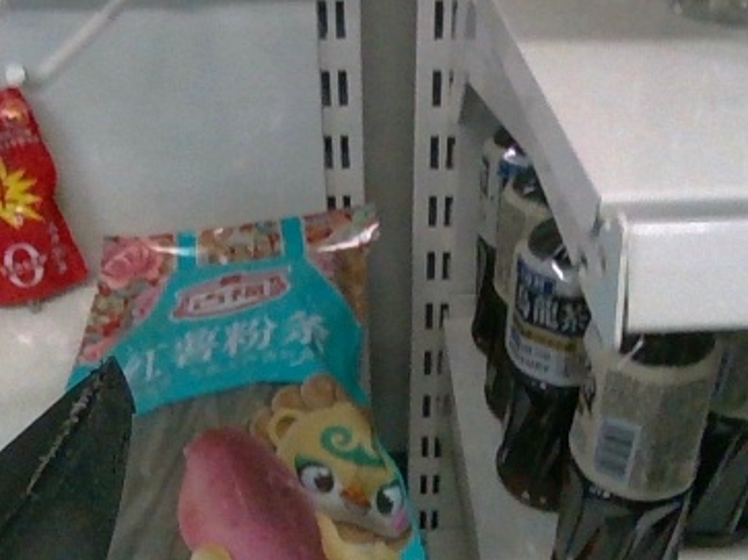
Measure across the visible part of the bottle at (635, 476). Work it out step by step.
True span ≈ 5.5 cm
Edge pixels: (568, 464), (689, 487)
Span in the image = √((689 − 568)² + (487 − 464)²) = 123 px
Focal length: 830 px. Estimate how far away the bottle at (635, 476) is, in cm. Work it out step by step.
Distance = focal length × true span ÷ span in the image = 830 × 5.5 ÷ 123 = 37.1 cm
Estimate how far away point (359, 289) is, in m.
0.553
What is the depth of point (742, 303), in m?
0.219
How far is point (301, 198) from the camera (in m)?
0.605
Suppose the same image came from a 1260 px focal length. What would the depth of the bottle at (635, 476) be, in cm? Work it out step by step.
Distance = focal length × true span ÷ span in the image = 1260 × 5.5 ÷ 123 = 56.3 cm
